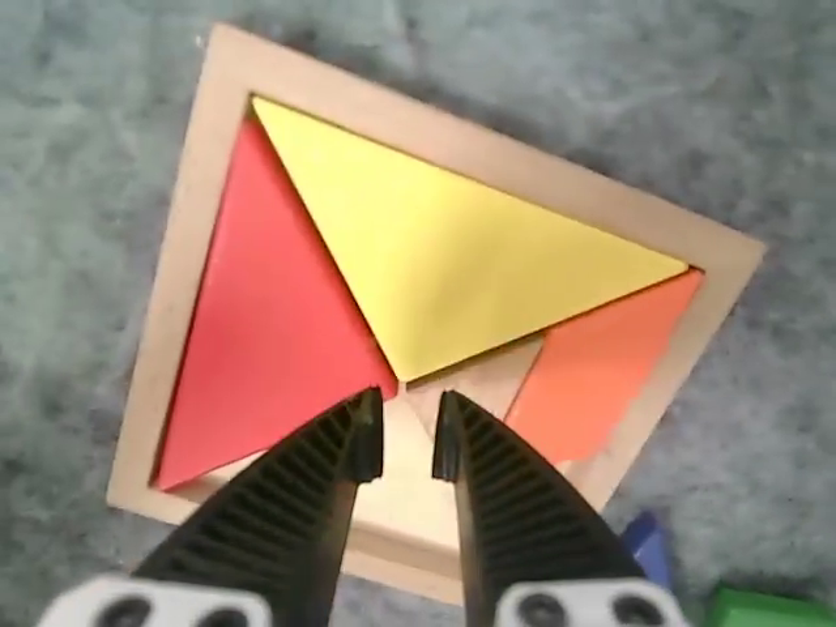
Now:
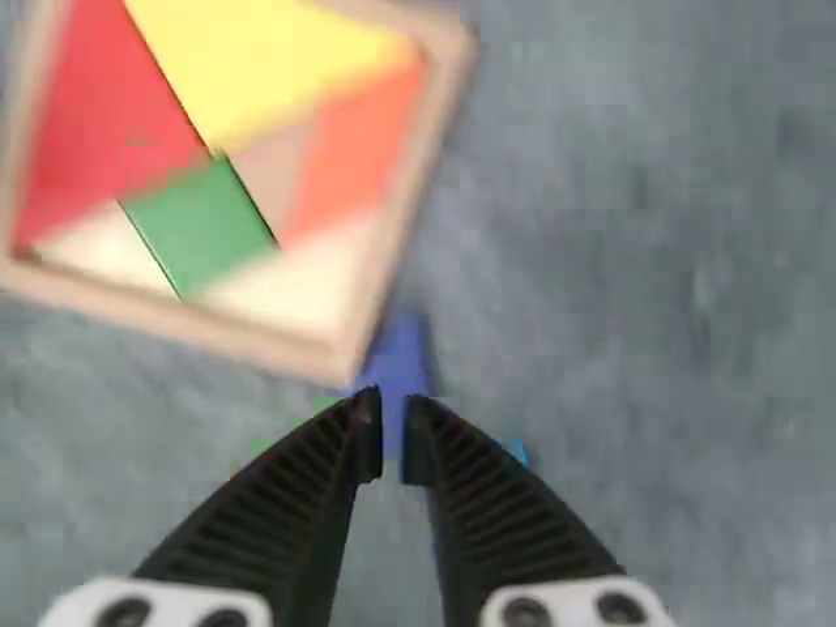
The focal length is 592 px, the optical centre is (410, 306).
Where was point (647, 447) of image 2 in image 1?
out of view
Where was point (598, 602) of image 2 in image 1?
on the gripper
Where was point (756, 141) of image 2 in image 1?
out of view
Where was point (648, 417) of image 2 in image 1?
out of view
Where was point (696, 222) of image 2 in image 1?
out of view
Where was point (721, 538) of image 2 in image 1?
out of view
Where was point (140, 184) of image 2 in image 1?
hidden
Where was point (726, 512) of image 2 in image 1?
out of view
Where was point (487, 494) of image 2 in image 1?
on the gripper
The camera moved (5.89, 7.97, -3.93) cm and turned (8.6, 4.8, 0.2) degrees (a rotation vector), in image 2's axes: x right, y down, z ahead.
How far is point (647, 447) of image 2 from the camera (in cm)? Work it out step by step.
Same point in image 1: out of view, so can't triangulate
Depth ≈ 21.3 cm
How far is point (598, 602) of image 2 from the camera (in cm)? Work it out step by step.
Same point in image 1: it moves with the camera, so can't triangulate
Depth ≈ 7.3 cm
